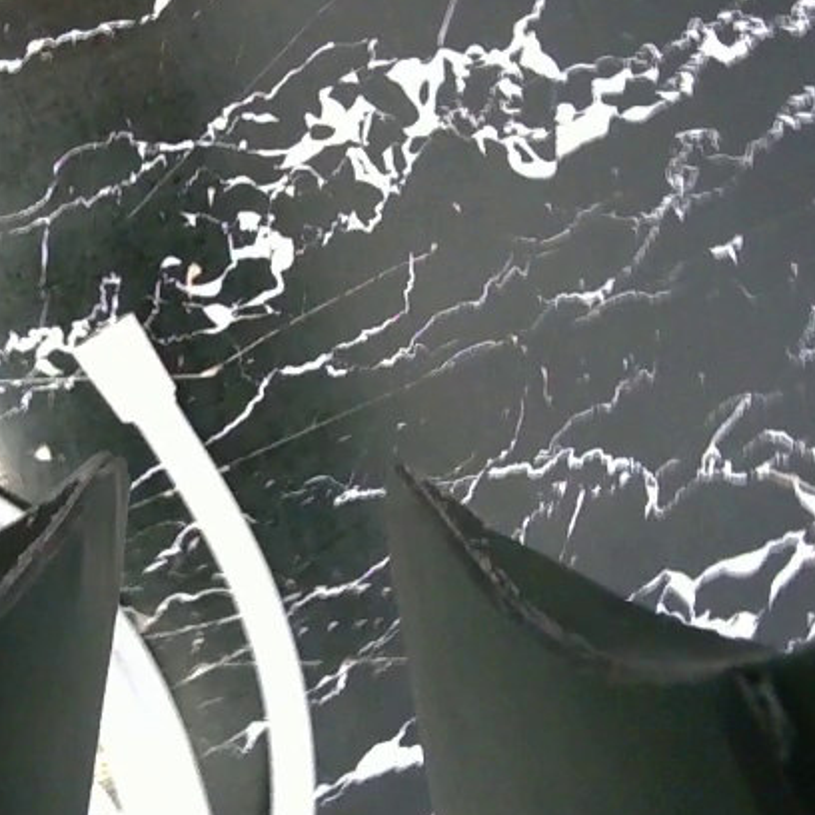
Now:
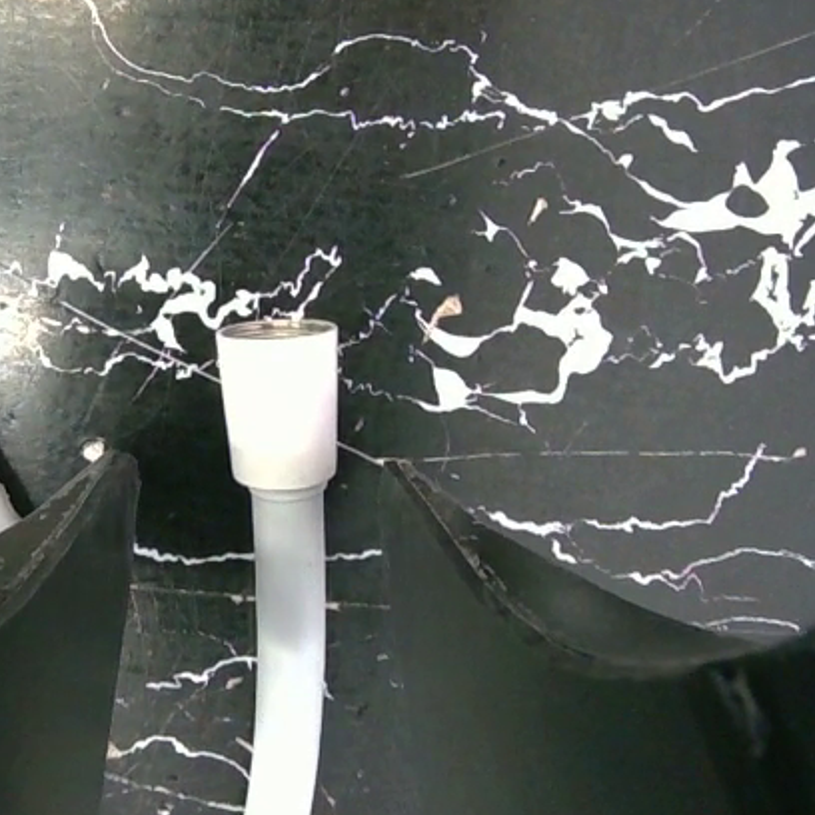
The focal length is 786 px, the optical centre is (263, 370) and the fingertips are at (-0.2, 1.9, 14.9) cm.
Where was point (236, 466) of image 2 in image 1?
[119, 415]
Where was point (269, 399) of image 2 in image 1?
[120, 373]
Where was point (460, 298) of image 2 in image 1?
[196, 263]
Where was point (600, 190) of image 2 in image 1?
[239, 167]
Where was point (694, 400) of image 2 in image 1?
[357, 250]
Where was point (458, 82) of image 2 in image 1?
[129, 152]
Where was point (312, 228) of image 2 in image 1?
[94, 269]
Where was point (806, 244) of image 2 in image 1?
[367, 136]
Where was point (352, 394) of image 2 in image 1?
[167, 346]
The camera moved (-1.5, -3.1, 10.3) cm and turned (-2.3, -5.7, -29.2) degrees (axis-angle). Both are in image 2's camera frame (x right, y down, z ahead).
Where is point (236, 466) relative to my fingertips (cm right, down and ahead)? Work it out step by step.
Same point in image 1: (119, 415)
Lens distortion: small
Without the rotation = (119, 415) rotated by (2.3, 5.7, 29.2) degrees = (200, 329)
Shift in y = 329 - 466 = -137 px
Pixels from centre = 329 - 370 = -41 px
Depth = (focal length * move down - pixels from centre * move ahead) / shift = (786 * (-3.1) - (-41) * 10.3) / (-137) = (-2436.6 - (-422.3)) / (-137) = -2014.3 / (-137) = 14.7 cm
Right of the camera = (x - centre x) * depth / focal length = (236 - 263) * 14.7 / 786 = -0.5 cm
Down from the camera = (y - centre y) * depth / focal length = (466 - 370) * 14.7 / 786 = 1.8 cm
Offset = (right, down, depth) - fingertips = (-0.5, 1.8, 14.7) - (-0.2, 1.9, 14.9) = (-0.3, -0.1, -0.2) cm
Would the fingertips close on that exact spot? yes
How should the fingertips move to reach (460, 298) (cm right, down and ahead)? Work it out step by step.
Same point in image 1: (196, 263)
Lens distortion: small
Without the rotation = (196, 263) rotated by (2.3, 5.7, 29.2) degrees = (340, 232)
Shift in x = 340 - 460 = -120 px
Pixels from centre = 340 - 263 = 77 px
Depth = (focal length * move right - pixels from centre * move ahead) / shift = (786 * (-1.5) - 77 * 10.3) / (-120) = (-1179 - 793.1) / (-120) = -1972.1 / (-120) = 16.4 cm
Right of the camera = (x - centre x) * depth / focal length = (460 - 263) * 16.4 / 786 = 4.1 cm
Down from the camera = (y - centre y) * depth / focal length = (298 - 370) * 16.4 / 786 = -1.5 cm
Offset = (right, down, depth) - fingertips = (4.1, -1.5, 16.4) - (-0.2, 1.9, 14.9) = (4.3, -3.4, 1.5) cm
Would the fingertips close on that exact spot? no
